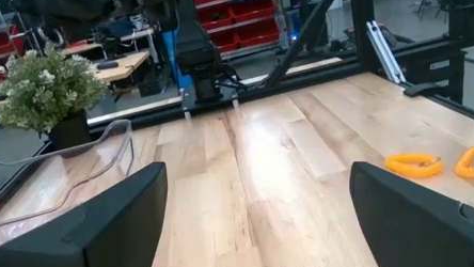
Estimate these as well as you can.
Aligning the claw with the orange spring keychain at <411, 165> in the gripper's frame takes 20.9 cm right and 13.9 cm down.
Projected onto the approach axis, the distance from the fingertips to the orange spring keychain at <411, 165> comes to 27.8 cm.
